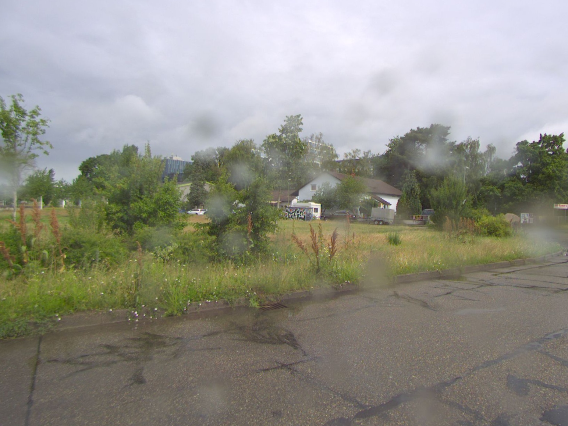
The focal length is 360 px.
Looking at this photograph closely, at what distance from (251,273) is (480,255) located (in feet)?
25.6

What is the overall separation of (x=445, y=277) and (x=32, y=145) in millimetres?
17464

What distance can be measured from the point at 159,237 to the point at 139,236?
1.56ft

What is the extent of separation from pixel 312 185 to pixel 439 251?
50704 millimetres

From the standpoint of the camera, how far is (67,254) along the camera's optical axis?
22.8ft

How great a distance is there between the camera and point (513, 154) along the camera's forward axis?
39.7 meters

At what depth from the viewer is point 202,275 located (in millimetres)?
6637

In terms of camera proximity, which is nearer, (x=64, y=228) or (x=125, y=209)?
(x=64, y=228)

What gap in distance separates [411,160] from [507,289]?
76987 millimetres

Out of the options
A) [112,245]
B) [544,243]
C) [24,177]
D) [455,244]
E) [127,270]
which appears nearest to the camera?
[127,270]

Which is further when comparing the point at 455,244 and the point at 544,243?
the point at 544,243

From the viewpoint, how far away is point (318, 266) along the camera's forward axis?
25.4ft

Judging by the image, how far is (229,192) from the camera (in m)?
9.50

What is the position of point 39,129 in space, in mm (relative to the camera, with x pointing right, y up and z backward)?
(-11094, 3662, -16580)

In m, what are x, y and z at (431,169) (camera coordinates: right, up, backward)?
(29.50, 8.36, -72.15)

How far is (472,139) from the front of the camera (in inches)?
3057

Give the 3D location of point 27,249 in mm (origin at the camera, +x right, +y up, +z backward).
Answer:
(-4637, -638, -6598)

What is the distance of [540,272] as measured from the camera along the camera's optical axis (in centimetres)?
948

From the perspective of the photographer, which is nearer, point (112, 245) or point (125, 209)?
point (112, 245)

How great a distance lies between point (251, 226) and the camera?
919cm

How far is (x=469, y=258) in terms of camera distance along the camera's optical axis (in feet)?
35.4

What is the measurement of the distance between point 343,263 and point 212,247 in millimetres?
3254

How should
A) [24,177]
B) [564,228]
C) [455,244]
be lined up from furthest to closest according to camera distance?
[24,177] > [564,228] > [455,244]
